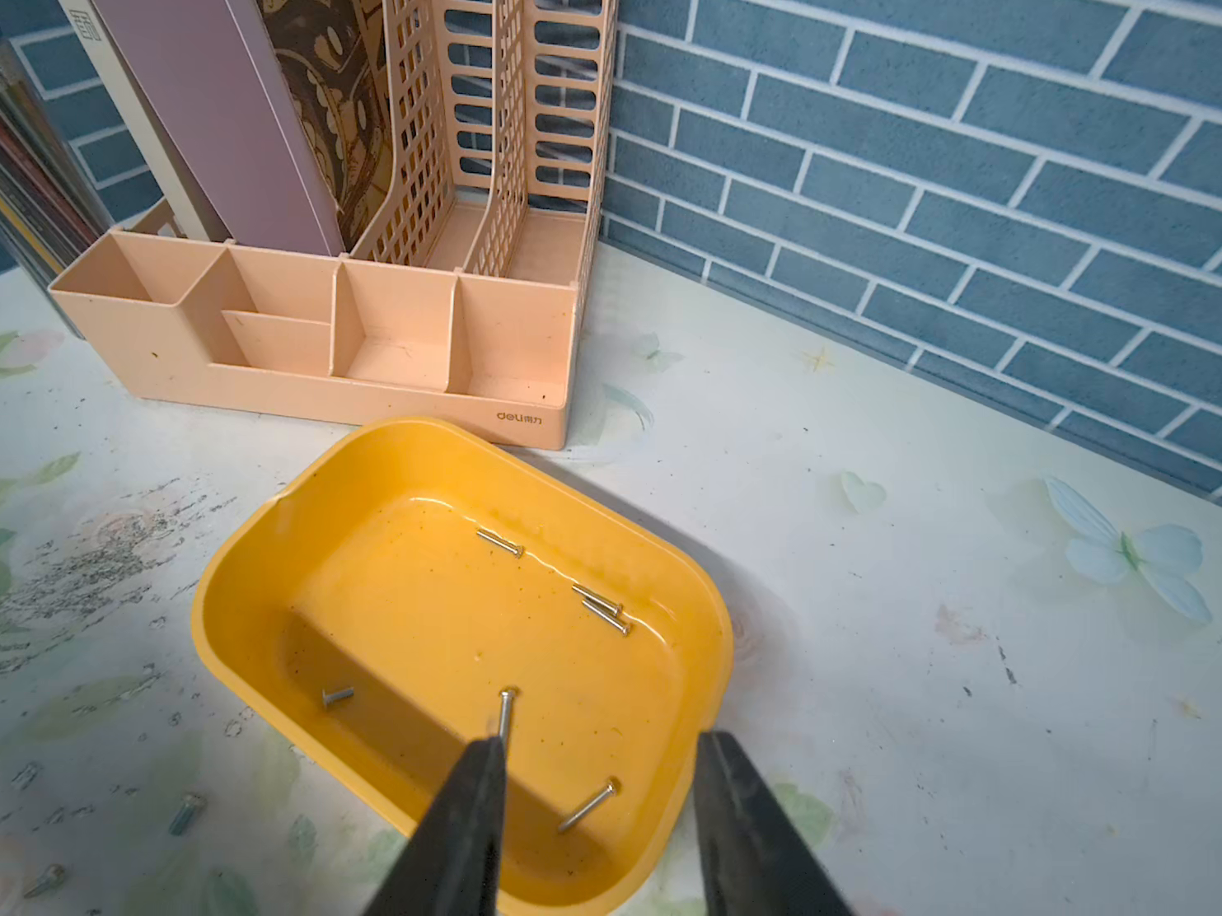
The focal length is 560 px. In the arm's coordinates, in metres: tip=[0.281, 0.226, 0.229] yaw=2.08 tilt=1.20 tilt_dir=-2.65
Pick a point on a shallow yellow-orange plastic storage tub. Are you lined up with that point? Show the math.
Shallow yellow-orange plastic storage tub: pixel (360, 591)
Spot straight below the gripper: (560, 895)
Offset right in the picture: about -0.129 m
Offset up in the picture: about 0.137 m
Picture right, in the arm's axes = (cos(yaw), sin(yaw)) = (cos(2.08), sin(2.08)) = (-0.487, 0.873)
Picture up, in the arm's axes = (-sin(yaw), cos(yaw)) = (-0.873, -0.487)
Move = offset right * picture right + offset up * picture up = -0.129 * (-0.487, 0.873) + 0.137 * (-0.873, -0.487) = (-0.057, -0.179) m
New position = tip + move = (0.281, 0.226) + (-0.057, -0.179) = (0.224, 0.047) m
Distance to move = sqrt((-0.057)^2 + (-0.179)^2) = 0.188 m
Lined up (within 0.02 m)? 0.188 >= 0.02, so no
